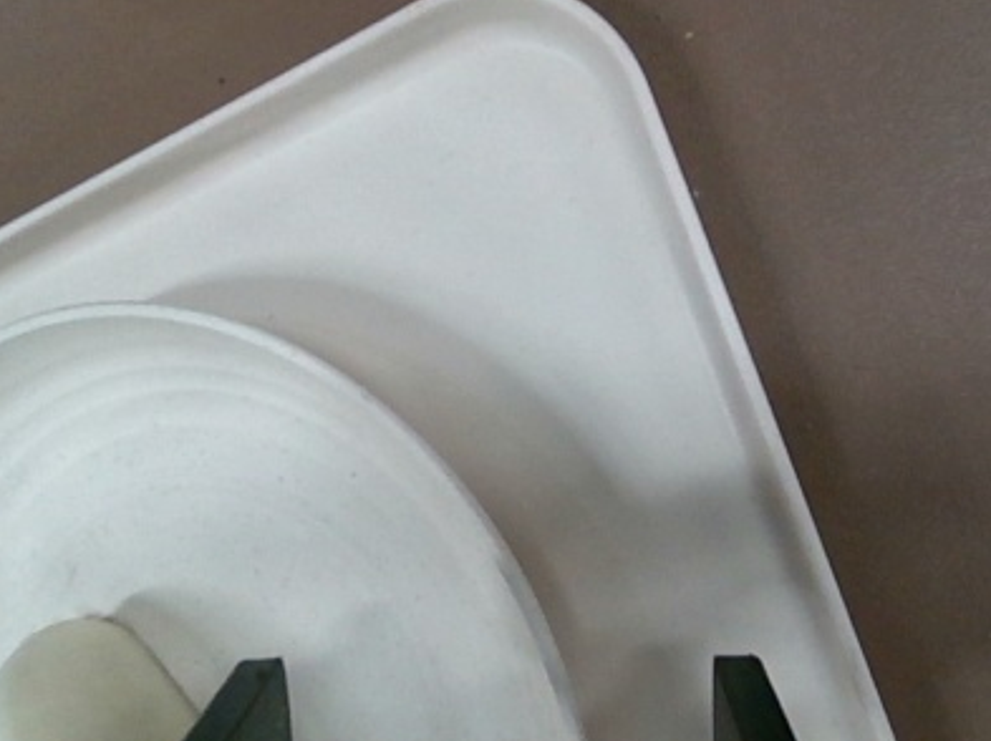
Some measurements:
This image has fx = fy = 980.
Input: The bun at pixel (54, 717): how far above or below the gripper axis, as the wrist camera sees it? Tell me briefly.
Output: That's 1.7 cm down, gripper frame.
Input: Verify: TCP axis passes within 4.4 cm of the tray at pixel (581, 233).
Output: no
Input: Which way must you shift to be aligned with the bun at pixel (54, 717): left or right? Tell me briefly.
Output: Left, judging by the image.
